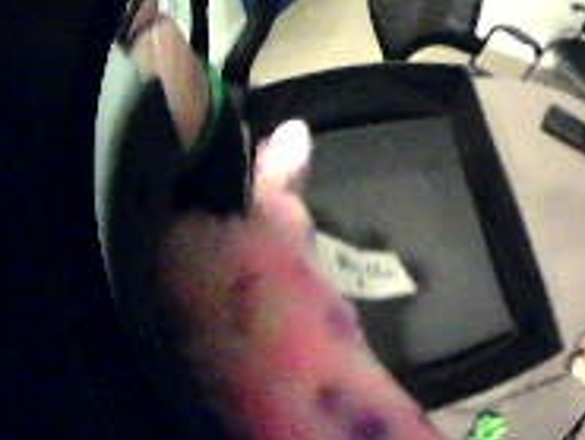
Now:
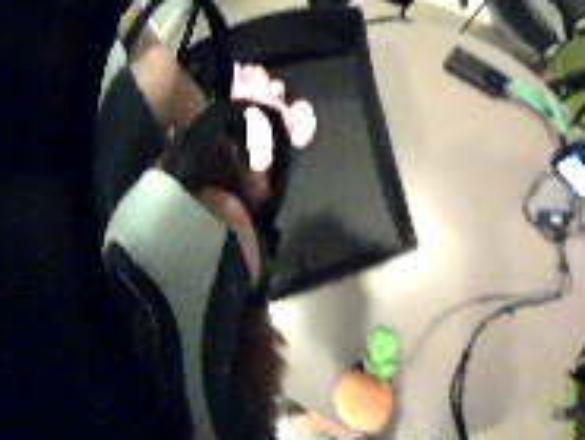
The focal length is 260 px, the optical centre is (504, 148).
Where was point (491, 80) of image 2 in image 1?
out of view
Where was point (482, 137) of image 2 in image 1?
out of view
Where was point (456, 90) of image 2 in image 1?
[556, 151]
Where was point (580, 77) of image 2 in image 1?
out of view
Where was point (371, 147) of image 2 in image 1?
[478, 224]
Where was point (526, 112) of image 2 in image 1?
out of view
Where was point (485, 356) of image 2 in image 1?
[583, 426]
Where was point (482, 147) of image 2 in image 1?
out of view
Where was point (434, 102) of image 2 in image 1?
[537, 169]
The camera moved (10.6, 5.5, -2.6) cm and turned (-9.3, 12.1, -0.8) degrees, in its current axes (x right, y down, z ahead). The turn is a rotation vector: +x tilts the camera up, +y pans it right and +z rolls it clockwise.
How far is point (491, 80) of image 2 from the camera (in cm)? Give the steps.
In image 1: out of view, so can't triangulate
Depth by eye ≈ 58.9 cm
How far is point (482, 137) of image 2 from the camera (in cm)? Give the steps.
In image 1: out of view, so can't triangulate
Depth by eye ≈ 56.1 cm
